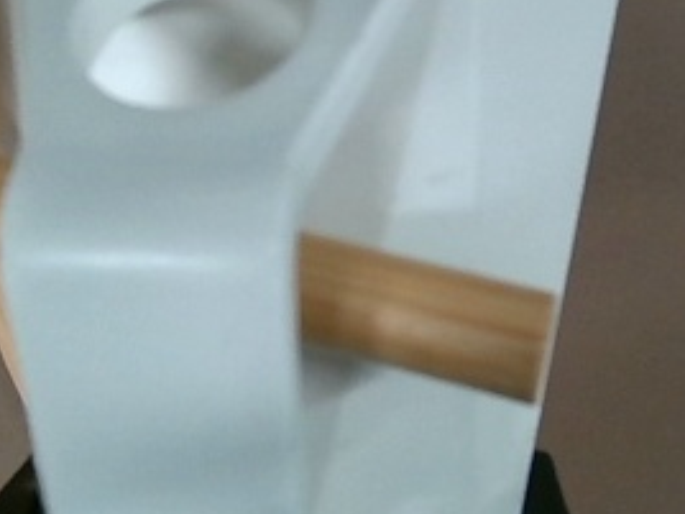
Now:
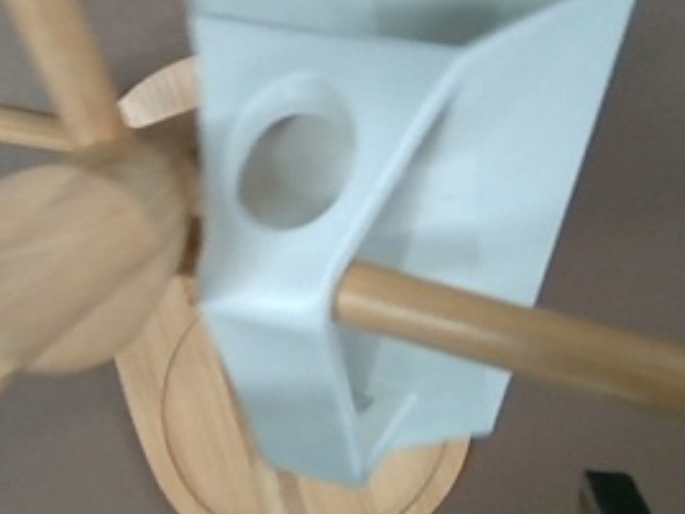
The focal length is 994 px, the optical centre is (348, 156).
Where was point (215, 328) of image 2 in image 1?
moved
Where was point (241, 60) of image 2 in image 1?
moved
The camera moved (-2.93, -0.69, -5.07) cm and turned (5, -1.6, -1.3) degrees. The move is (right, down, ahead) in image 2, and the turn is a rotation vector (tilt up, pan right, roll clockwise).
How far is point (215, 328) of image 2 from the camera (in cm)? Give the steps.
In image 1: it moved, so can't triangulate
Depth ≈ 14.4 cm
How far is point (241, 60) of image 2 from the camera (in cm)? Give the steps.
In image 1: it moved, so can't triangulate
Depth ≈ 15.7 cm
